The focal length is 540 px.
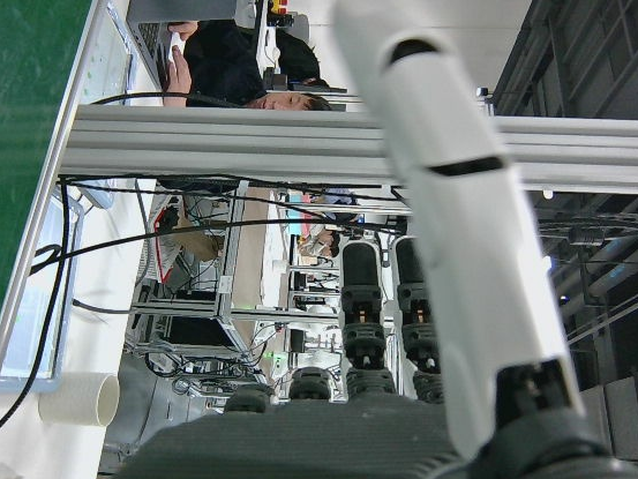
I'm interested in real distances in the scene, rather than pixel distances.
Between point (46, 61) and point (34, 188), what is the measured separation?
7.8cm

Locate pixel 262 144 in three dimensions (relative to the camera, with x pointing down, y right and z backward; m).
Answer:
(-0.087, -0.052, -0.494)

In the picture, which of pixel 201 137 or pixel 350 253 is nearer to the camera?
pixel 350 253

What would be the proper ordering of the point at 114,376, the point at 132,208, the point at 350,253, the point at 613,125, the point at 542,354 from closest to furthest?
the point at 542,354 → the point at 350,253 → the point at 613,125 → the point at 114,376 → the point at 132,208

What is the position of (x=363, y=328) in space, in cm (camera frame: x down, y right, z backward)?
(3.7, 1.9, -22.4)

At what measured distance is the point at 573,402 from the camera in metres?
0.090

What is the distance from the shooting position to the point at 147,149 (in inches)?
19.66

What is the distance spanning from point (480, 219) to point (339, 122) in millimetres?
413

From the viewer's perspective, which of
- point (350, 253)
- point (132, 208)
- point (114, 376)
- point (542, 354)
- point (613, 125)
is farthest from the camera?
point (132, 208)

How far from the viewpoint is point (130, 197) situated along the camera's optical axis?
3.817 feet

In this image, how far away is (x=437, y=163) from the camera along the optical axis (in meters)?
0.101

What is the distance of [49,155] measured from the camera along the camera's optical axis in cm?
32.7

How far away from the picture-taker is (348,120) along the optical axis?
0.496 m

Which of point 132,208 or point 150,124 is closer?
point 150,124

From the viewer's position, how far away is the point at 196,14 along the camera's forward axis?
1.108 meters

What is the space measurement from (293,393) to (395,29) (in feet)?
0.466

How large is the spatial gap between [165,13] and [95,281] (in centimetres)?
56.9

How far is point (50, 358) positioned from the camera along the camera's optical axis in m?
0.795

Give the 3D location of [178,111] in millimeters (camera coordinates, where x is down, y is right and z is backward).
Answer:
(-121, -133, -509)

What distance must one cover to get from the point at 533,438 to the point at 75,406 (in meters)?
0.890

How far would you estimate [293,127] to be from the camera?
49.8 centimetres

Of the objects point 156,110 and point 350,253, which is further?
point 156,110
